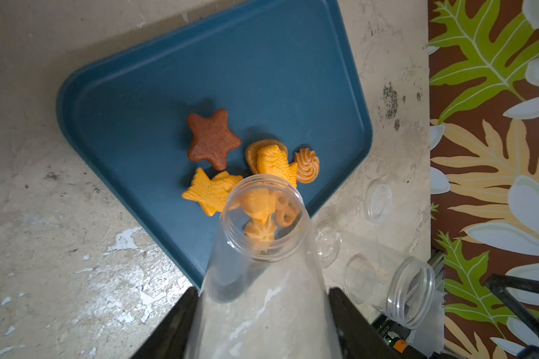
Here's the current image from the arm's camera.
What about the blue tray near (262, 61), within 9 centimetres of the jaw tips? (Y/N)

N

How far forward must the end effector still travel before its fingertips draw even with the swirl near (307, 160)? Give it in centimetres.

About 16.9 centimetres

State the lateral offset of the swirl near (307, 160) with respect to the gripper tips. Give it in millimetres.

52 millimetres right

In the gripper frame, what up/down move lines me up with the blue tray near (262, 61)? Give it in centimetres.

9.7 centimetres up

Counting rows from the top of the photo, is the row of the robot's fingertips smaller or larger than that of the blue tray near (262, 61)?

Larger

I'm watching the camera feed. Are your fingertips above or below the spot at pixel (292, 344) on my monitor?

Above

